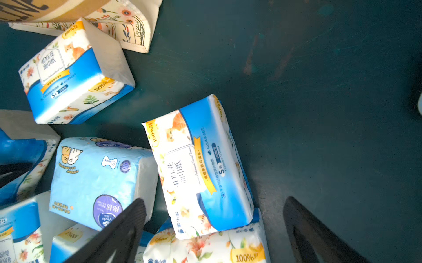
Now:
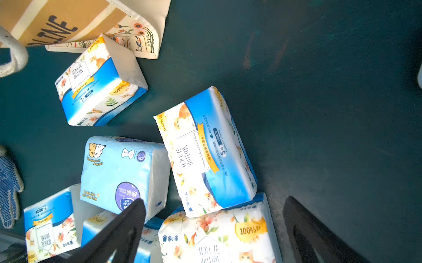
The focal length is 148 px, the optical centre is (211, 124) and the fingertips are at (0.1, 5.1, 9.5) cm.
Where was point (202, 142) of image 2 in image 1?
[198, 158]
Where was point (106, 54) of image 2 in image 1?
[86, 43]
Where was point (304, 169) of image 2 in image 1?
[301, 185]
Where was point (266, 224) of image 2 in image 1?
[264, 250]
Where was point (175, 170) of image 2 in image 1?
[166, 187]
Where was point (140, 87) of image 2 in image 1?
[126, 85]
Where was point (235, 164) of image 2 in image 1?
[234, 185]
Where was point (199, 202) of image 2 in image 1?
[192, 224]
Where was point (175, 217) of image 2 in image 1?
[163, 235]
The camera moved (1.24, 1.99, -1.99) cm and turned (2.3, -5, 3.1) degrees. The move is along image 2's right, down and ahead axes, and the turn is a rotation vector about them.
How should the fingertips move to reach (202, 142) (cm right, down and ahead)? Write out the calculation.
Same point in image 1: (198, 158)
Lens distortion: small
Corrected for the turn = (198, 158) rotated by (-2.3, 5, -3.1) degrees = (213, 165)
Parallax in y = 165 - 142 = 23 px
Pixels from centre = 165 - 124 = 41 px
Depth = (focal length × move down - pixels from centre × move ahead) / parallax = (148 × 1.99 - 41 × (-1.99)) / 23 = (294.52 - (-81.59)) / 23 = 376.11 / 23 = 16.4 cm
Right of the camera ≈ -1.0 cm
Down from the camera ≈ 1.8 cm
Offset = (right, down, depth) - fingertips = (-1.0, 1.8, 16.4) - (0.1, 5.1, 9.5) = (-1.1, -3.3, 6.9) cm
Would closing now pinch that exact spot? no
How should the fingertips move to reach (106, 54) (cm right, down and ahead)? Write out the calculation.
Same point in image 1: (86, 43)
Lens distortion: small
Corrected for the turn = (86, 43) rotated by (-2.3, 5, -3.1) degrees = (105, 61)
Parallax in y = 61 - 54 = 7 px, too small to triangulate
Depth by eye ≈ 23.4 cm
Right of the camera ≈ -16.6 cm
Down from the camera ≈ -10.4 cm
Offset = (right, down, depth) - fingertips = (-16.6, -10.4, 23.4) - (0.1, 5.1, 9.5) = (-16.7, -15.5, 13.9) cm
Would closing now pinch that exact spot? no
